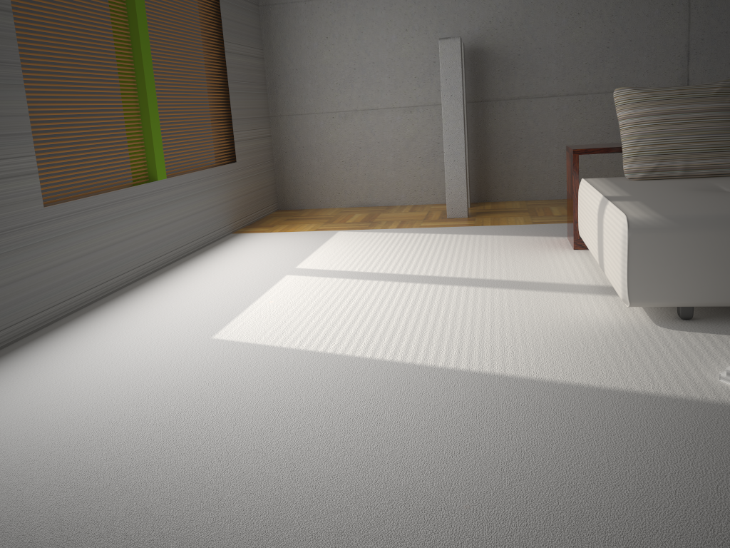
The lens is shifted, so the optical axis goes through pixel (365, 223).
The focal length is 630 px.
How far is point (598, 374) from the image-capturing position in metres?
2.48

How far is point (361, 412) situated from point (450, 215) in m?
3.96

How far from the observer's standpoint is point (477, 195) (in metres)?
6.95

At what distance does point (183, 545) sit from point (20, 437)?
3.35 ft

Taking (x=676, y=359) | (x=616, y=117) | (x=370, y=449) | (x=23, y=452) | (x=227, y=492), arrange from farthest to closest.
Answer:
1. (x=616, y=117)
2. (x=676, y=359)
3. (x=23, y=452)
4. (x=370, y=449)
5. (x=227, y=492)

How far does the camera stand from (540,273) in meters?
3.95

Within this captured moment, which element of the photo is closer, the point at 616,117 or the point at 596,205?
the point at 596,205

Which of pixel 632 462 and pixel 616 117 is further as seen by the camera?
pixel 616 117

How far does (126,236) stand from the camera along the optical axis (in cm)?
438

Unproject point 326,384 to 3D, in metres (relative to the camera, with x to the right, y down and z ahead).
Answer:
(-0.15, 0.65, 2.55)

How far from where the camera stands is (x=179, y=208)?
512 centimetres

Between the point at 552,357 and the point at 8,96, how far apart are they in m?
3.04

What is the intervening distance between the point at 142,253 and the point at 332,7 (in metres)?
3.68

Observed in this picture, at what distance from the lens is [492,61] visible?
666 centimetres

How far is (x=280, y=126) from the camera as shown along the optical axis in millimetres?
7246

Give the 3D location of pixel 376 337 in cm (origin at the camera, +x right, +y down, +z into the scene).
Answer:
(5, 55, 304)

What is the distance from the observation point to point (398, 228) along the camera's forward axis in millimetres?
5765

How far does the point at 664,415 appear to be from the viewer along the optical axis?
6.98ft

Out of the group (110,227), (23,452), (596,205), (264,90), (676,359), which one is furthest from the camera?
(264,90)

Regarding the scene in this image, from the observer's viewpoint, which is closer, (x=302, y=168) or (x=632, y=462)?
(x=632, y=462)

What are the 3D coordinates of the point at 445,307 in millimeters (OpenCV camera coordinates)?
(437, 455, 3431)

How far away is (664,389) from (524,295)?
4.15ft

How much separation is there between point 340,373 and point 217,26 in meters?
4.87
